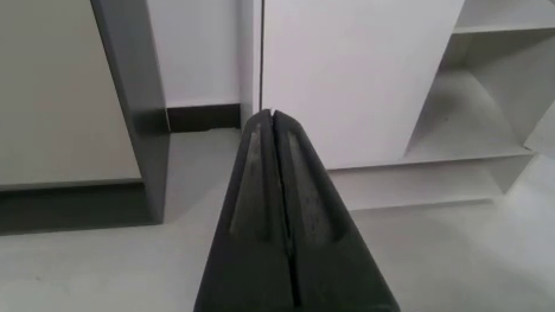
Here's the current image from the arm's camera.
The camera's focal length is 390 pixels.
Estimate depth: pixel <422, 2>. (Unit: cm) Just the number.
43.2
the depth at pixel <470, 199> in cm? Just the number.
75.4
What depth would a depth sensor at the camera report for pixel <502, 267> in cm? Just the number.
66.7
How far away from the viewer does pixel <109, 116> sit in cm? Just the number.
48.1
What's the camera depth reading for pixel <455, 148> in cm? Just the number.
65.1
